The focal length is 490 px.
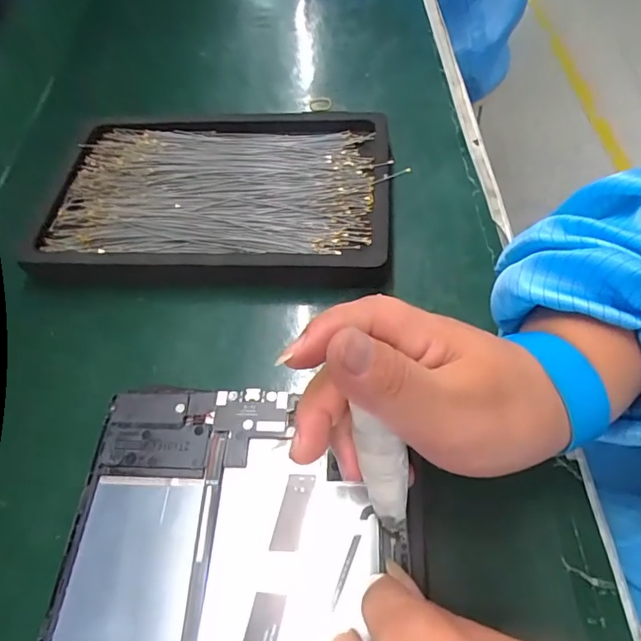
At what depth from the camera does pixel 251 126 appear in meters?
0.384

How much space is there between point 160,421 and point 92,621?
0.086 meters

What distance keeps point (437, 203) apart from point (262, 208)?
0.122m

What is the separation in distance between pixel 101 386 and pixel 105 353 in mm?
22

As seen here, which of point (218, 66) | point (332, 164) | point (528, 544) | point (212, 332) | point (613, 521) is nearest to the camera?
point (528, 544)

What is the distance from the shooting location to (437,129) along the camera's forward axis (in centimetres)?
39.6

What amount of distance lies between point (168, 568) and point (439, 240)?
0.246 m

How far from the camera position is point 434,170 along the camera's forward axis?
0.365 m

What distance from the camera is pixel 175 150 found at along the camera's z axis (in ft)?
1.218

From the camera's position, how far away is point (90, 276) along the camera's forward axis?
1.055ft

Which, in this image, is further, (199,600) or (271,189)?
(271,189)

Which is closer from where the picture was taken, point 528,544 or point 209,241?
point 528,544

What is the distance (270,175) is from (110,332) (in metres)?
0.152

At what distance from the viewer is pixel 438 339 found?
175 millimetres

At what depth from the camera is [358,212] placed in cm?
33.1

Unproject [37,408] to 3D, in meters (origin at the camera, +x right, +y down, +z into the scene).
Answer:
(-0.166, 0.051, 0.288)

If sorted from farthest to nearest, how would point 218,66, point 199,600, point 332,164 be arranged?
1. point 218,66
2. point 332,164
3. point 199,600

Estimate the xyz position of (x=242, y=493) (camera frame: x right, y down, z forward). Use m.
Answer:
(-0.036, 0.079, 0.224)

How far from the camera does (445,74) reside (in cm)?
43.2

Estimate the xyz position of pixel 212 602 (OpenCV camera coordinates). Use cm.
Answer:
(-4.4, 11.5, 20.0)

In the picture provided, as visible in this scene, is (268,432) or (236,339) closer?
(268,432)

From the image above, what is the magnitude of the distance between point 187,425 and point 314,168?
0.666 ft

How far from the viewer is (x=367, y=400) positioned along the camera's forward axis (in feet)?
0.530
